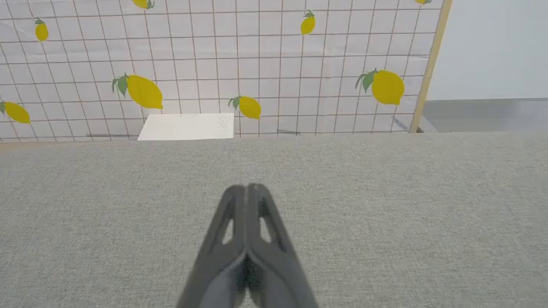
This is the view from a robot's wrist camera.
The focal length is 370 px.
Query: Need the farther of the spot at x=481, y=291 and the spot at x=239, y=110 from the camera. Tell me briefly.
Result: Farther: the spot at x=239, y=110
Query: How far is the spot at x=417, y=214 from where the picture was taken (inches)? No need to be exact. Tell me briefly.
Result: Approximately 12 inches.
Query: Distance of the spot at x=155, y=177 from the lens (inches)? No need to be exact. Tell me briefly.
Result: 14 inches, roughly.
